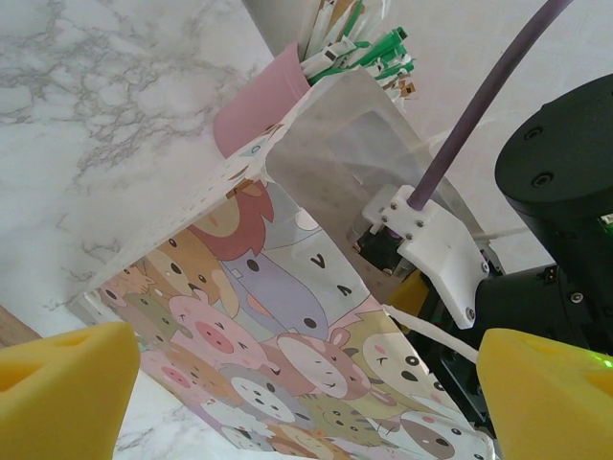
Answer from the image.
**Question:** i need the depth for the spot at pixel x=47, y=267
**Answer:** 0.302 m

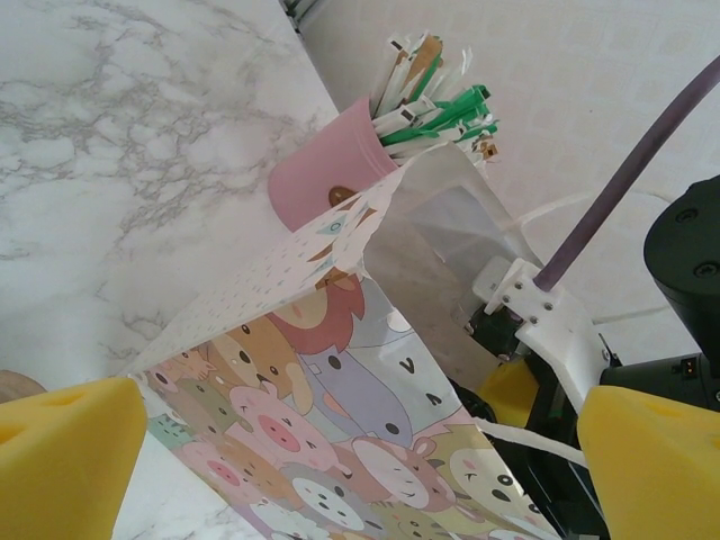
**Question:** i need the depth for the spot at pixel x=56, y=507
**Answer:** 0.070 m

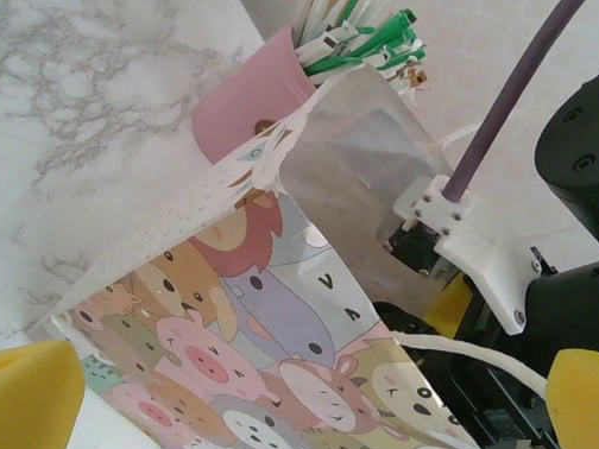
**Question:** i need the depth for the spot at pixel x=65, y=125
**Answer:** 0.400 m

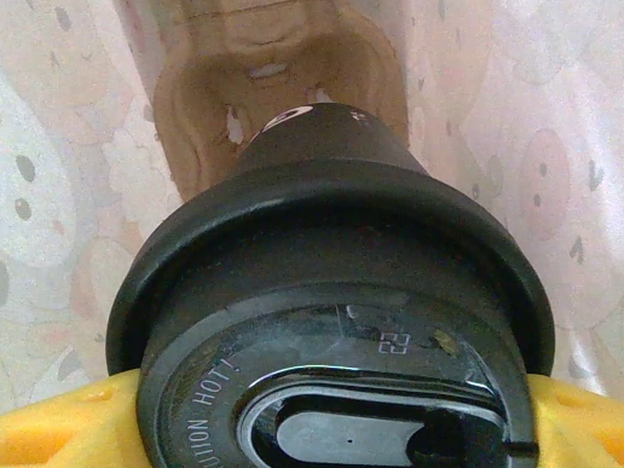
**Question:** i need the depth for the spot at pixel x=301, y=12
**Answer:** 0.193 m

